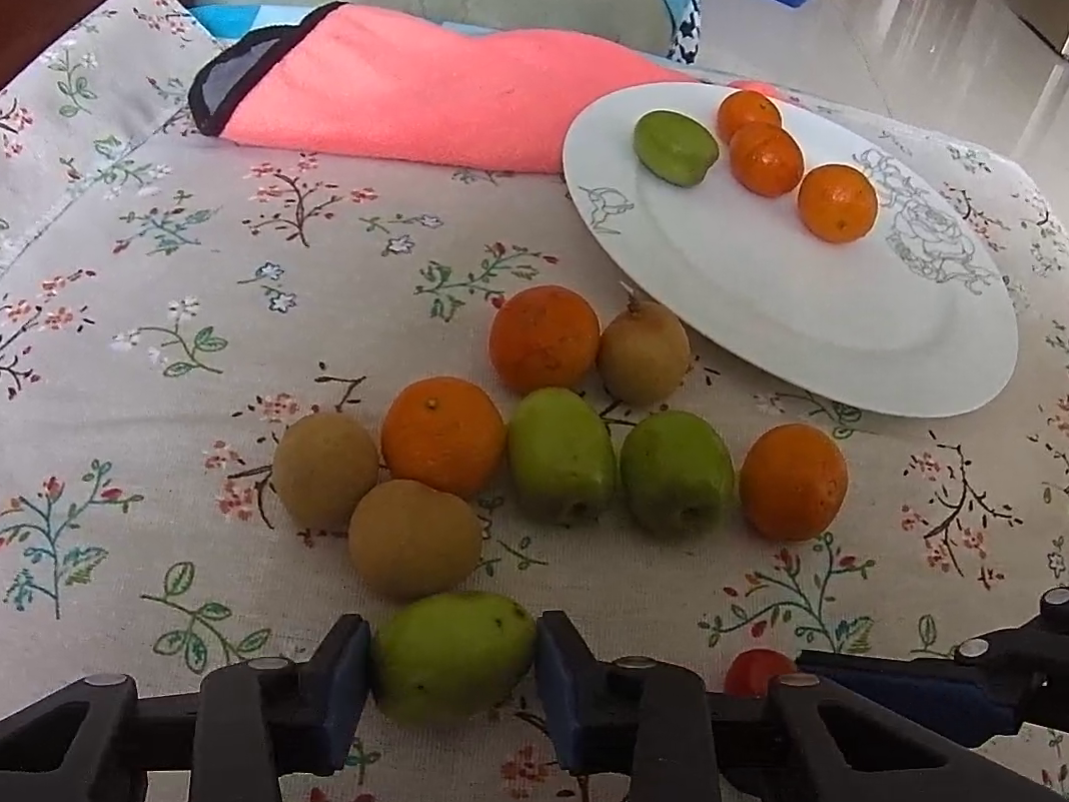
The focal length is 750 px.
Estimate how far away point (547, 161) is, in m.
0.29
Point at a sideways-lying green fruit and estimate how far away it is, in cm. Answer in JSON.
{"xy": [453, 654], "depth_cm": 13.9}
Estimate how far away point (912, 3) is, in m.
1.74
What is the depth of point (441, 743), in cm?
16.0
